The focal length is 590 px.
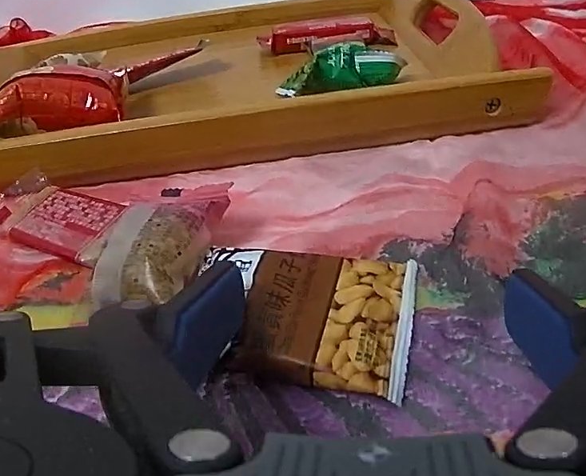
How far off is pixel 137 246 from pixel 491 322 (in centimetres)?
11.4

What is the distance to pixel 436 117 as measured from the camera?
259mm

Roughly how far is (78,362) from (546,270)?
150 millimetres

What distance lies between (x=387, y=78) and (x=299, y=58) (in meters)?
0.110

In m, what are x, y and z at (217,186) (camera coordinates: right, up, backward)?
(-0.032, 0.022, -0.255)

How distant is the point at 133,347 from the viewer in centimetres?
8.6

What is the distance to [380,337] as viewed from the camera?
0.165m

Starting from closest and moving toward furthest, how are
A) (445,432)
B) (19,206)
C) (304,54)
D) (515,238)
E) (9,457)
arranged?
(9,457) < (445,432) < (515,238) < (19,206) < (304,54)

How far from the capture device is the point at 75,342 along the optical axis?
0.091 meters

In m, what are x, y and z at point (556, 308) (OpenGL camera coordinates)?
(0.047, -0.014, -0.100)

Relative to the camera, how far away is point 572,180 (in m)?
0.217

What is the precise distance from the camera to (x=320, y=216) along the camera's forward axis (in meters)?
0.226

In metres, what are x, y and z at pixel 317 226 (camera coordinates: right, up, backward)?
(0.009, 0.004, -0.221)

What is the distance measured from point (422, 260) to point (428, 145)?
0.267 ft

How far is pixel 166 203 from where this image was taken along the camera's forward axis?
0.209 metres

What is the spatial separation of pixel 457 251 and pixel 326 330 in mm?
60

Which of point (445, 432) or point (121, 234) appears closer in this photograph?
point (445, 432)

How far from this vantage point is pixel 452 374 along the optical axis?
159mm

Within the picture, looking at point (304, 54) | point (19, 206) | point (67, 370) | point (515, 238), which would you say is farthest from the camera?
point (304, 54)

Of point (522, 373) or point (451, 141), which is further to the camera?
point (451, 141)

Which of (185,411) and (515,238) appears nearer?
(185,411)

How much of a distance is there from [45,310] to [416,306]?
0.130m

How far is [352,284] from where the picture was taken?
17.8 cm
